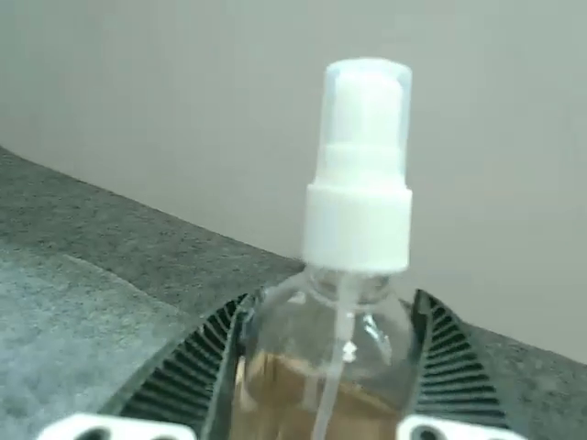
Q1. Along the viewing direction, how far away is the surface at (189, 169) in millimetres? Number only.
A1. 332

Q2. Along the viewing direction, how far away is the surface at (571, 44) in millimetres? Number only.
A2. 193

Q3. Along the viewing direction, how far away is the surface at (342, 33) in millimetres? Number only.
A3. 243

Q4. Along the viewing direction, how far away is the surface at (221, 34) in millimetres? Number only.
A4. 281

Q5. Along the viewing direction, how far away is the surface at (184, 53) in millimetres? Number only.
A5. 300

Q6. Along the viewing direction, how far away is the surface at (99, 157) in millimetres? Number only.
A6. 380

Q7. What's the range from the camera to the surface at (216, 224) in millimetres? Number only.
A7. 335

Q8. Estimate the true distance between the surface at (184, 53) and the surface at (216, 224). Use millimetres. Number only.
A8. 130

